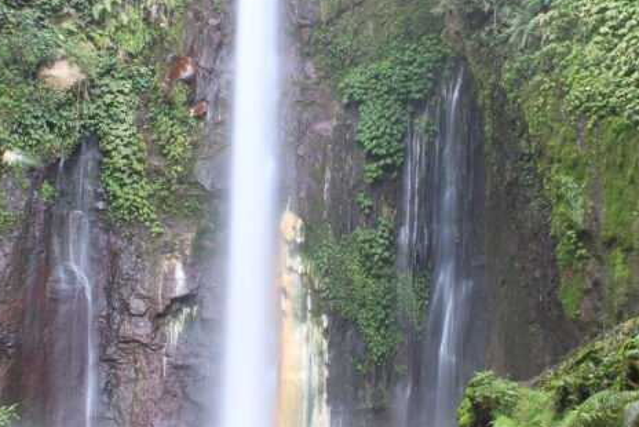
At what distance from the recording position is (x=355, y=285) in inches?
770

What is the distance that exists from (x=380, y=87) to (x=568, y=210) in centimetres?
654

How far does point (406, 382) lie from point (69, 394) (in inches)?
249

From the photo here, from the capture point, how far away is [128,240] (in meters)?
20.0

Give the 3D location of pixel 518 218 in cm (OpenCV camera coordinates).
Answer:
(325, 8, 1664)

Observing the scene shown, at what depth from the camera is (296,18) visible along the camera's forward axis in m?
22.0

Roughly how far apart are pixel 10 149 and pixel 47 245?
6.50 ft

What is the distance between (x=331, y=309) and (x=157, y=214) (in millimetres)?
4023

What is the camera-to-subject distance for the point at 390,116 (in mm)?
20212

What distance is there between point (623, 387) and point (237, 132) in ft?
44.4

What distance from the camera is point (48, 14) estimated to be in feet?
69.1

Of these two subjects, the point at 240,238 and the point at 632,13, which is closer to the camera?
the point at 632,13

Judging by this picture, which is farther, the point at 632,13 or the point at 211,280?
the point at 211,280

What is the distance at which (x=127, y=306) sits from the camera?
1950cm

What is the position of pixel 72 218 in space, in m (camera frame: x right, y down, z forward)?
(-4.92, 0.10, 19.71)

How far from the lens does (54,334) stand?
61.2ft

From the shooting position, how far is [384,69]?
20.7 meters

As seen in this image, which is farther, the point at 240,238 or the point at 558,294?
the point at 240,238

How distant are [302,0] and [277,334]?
7520 mm

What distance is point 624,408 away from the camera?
24.0ft

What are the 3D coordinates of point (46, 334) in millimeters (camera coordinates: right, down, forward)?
(-5123, 2257, 18531)
